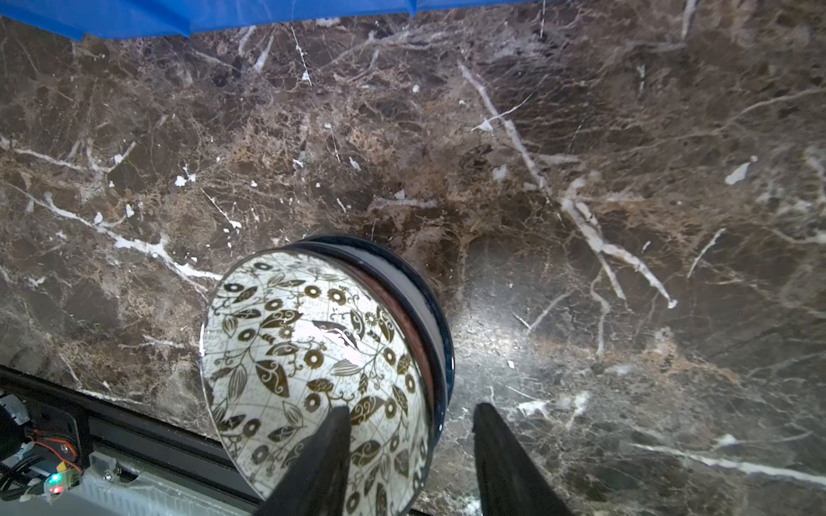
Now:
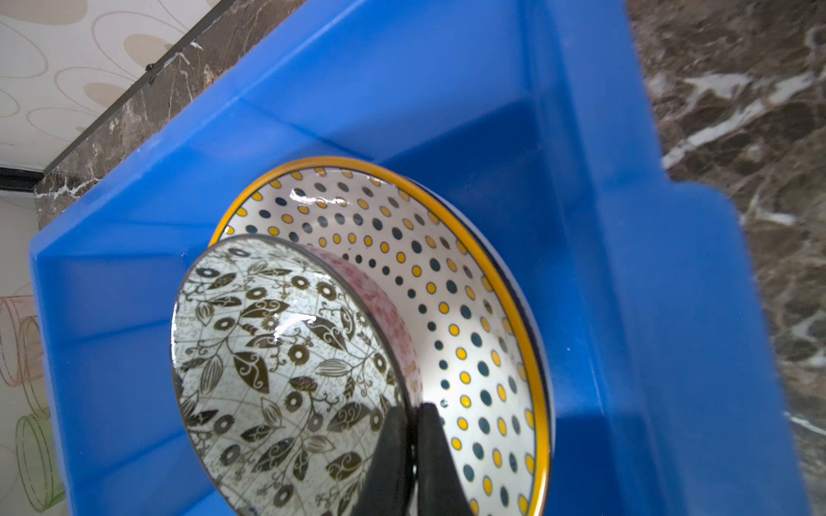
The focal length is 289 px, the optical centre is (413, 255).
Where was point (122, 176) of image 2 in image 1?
out of view
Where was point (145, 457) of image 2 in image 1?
out of view
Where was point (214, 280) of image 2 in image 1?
moved
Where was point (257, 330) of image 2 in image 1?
moved
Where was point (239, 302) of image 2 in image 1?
moved
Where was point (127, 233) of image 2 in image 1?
out of view
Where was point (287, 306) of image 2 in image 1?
moved
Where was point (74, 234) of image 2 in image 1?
out of view
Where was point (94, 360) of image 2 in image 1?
out of view
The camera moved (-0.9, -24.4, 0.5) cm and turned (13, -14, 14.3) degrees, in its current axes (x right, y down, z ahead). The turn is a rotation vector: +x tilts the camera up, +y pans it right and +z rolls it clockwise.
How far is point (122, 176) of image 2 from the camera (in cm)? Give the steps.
Match in image 1: out of view, so can't triangulate
Estimated depth ≈ 14.1 cm
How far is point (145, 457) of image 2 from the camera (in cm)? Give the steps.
Match in image 1: out of view, so can't triangulate
Estimated depth ≈ 23.5 cm
